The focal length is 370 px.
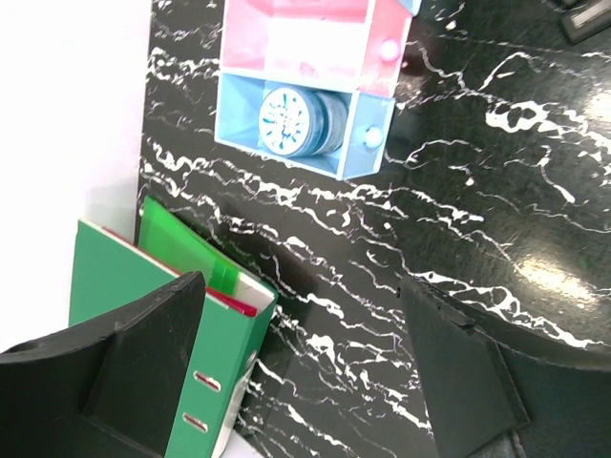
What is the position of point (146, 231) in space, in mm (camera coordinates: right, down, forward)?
(-272, -2, 629)

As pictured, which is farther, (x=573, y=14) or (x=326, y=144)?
(x=326, y=144)

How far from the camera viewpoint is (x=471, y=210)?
0.336m

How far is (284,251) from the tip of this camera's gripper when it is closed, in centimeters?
32.2

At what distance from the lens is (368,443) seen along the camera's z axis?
17.42 inches

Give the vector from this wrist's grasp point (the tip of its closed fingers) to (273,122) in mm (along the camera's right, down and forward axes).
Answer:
(-30, -124, 205)

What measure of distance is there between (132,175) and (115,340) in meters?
0.608

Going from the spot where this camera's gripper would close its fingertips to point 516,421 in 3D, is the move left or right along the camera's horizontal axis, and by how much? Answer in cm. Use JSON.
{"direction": "right", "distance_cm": 4.1}

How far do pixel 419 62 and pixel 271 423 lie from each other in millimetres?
500

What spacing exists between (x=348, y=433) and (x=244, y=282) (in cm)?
23.1

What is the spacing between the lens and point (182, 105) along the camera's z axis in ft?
1.762

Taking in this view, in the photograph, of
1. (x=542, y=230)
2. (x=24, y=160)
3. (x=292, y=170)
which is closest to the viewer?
(x=542, y=230)

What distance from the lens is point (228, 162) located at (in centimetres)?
50.2

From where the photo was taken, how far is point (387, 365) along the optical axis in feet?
1.348

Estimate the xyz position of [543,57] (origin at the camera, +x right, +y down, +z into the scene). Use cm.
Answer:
(18.5, -13.6, 28.7)

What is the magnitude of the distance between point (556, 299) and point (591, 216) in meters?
0.073

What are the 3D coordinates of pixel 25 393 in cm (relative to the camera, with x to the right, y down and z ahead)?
(-4.3, 2.5, 5.6)

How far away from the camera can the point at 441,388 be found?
0.348 feet

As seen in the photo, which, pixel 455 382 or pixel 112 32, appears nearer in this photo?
pixel 455 382

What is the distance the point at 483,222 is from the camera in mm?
331

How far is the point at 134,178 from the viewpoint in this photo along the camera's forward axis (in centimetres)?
62.9

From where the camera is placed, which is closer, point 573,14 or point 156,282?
point 573,14

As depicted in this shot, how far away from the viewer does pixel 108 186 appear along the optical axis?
59.4 centimetres

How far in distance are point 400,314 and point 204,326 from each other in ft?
0.754

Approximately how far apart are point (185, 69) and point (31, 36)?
177mm

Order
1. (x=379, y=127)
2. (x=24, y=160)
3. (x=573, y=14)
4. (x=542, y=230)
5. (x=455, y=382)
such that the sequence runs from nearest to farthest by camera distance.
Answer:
(x=455, y=382) → (x=573, y=14) → (x=542, y=230) → (x=379, y=127) → (x=24, y=160)

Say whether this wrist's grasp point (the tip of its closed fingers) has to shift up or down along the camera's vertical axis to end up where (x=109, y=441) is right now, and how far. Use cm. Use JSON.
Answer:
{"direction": "down", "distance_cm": 2.6}
